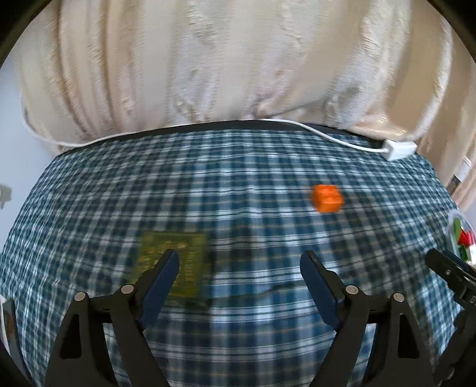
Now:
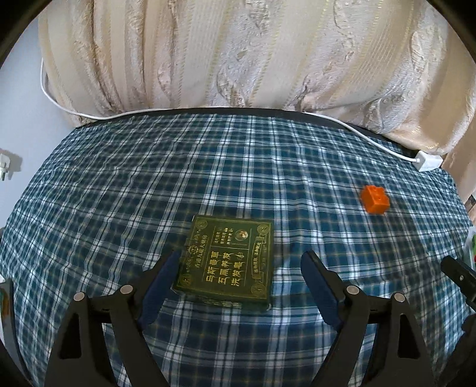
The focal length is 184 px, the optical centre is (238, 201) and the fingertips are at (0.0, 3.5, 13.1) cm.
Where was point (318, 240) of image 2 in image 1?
[260, 245]
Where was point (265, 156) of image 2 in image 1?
[215, 170]
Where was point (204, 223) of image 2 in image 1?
[151, 237]
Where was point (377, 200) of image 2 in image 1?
[326, 199]
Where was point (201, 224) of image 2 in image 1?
[148, 238]
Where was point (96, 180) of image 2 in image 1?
[75, 206]
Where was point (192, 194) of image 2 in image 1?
[149, 212]
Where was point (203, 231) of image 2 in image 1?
[151, 244]
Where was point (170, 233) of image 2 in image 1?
[131, 248]
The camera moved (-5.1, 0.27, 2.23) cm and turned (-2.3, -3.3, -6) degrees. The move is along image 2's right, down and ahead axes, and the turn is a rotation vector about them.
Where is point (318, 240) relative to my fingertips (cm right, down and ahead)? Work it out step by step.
Match in image 1: (260, 245)
Lens distortion: too large to triangulate
Depth ≈ 16.6 cm
Right of the camera ≈ 7.9 cm
Down from the camera ≈ 3.8 cm
From the fingertips = (right, down, depth) - fingertips = (7.9, 3.8, 16.6) - (0.0, 3.5, 13.1) = (7.9, 0.3, 3.5) cm
If I closed now, would that point be between the fingertips? no
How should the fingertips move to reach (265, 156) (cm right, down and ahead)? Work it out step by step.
Match in image 1: (215, 170)
Lens distortion: small
Corrected for the turn = (215, 170) rotated by (2.3, 3.3, 6) degrees = (229, 161)
Disparity in x = 229 - 265 = -36 px
Pixels from centre = 229 - 238 = -9 px
Depth = (focal length × move right - pixels from centre × move ahead) / disparity = (184 × (-5.1) - (-9) × 2.23) / (-36) = (-938.4 - (-20.07)) / (-36) = -918.33 / (-36) = 25.5 cm
Right of the camera ≈ 3.9 cm
Down from the camera ≈ -6.5 cm
From the fingertips = (right, down, depth) - fingertips = (3.9, -6.5, 25.5) - (0.0, 3.5, 13.1) = (3.9, -10.0, 12.4) cm
If I closed now, would that point be between the fingertips? no
